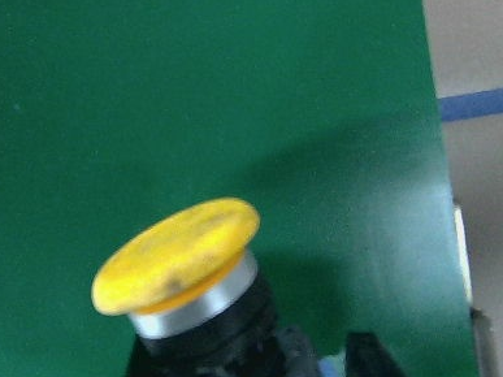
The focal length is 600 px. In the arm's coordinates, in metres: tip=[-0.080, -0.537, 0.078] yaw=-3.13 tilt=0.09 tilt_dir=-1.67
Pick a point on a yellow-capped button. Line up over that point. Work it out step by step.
Yellow-capped button: pixel (185, 254)
Where the gripper would land: (263, 358)
Error right in the picture ≈ -0.020 m
Error up in the picture ≈ 0.034 m
Picture right, in the arm's axes = (cos(yaw), sin(yaw)) = (cos(-3.13), sin(-3.13)) = (-1.000, -0.012)
Picture up, in the arm's axes = (-sin(yaw), cos(yaw)) = (0.012, -1.000)
Move = error right × picture right + error up × picture up = -0.020 × (-1.000, -0.012) + 0.034 × (0.012, -1.000) = (0.020, -0.034) m
Goal = tip + move = (-0.080, -0.537) + (0.020, -0.034) = (-0.060, -0.571) m
Length of the move = √(0.020² + (-0.034)²) = 0.039 m
Already lined up (within 0.02 m)? 0.039 ≥ 0.02, so no
